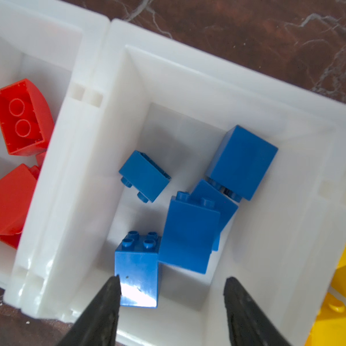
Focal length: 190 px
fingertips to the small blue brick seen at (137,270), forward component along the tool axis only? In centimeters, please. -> Around 3 cm.
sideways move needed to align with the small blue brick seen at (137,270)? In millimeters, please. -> Left 25 mm.
